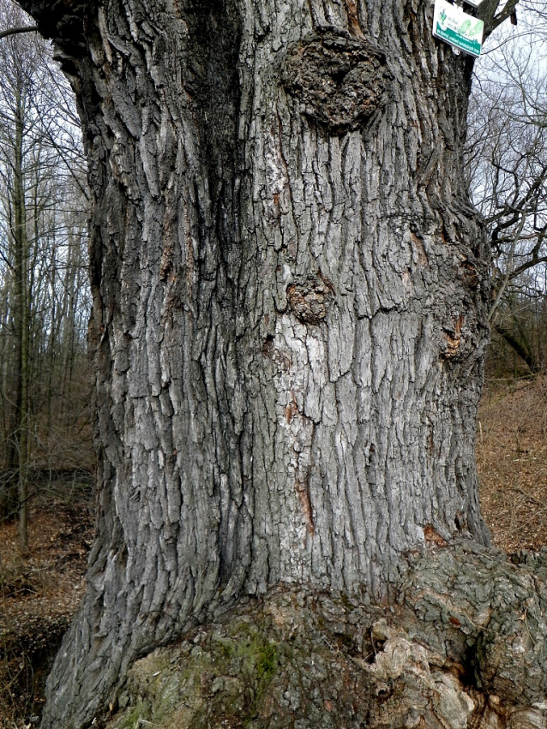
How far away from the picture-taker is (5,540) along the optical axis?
759 cm

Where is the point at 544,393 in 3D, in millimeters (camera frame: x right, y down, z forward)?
(5768, 620, 10688)

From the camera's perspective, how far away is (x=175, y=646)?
1644mm

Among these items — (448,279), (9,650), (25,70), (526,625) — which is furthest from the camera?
(25,70)

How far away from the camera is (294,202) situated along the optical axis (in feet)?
5.61

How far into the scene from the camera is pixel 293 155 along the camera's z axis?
1.71 meters

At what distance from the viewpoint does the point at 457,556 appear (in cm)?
173

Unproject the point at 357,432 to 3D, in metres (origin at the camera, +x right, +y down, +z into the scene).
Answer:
(0.29, 0.23, 1.71)

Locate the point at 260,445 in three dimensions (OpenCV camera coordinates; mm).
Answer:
(-46, 280, 1729)

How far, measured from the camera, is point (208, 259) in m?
1.82

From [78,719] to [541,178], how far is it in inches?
431

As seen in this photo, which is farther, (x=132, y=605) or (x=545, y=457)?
(x=545, y=457)

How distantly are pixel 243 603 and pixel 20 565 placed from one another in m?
6.03

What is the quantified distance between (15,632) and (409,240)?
13.7 feet

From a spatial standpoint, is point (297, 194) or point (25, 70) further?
point (25, 70)

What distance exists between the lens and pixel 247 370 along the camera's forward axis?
1747mm

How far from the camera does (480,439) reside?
952cm

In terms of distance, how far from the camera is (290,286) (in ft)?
5.60

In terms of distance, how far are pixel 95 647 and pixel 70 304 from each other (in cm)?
1274

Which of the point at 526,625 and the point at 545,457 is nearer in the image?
the point at 526,625

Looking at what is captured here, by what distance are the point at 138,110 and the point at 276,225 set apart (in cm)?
68

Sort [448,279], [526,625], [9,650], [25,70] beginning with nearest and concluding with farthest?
[526,625], [448,279], [9,650], [25,70]

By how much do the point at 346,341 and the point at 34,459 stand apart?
6.90m
